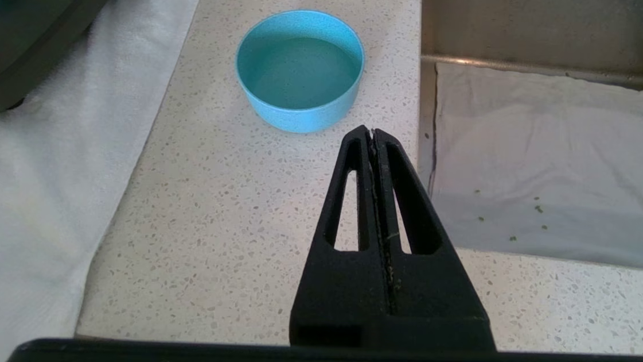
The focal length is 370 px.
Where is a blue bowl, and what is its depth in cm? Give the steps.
Position in the image: (300, 59)
Edge pixels: (237, 71), (362, 71)
Span in pixels = 362 − 237 = 125 px
Actual span ≈ 11.8 cm
Distance from the camera = focal length × actual span / span in pixels = 370 × 11.8 / 125 = 34.9 cm
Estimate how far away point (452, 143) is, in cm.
42.0
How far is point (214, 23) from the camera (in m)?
0.420
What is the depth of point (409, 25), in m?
0.428
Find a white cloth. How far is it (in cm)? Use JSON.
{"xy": [55, 150], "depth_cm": 32.9}
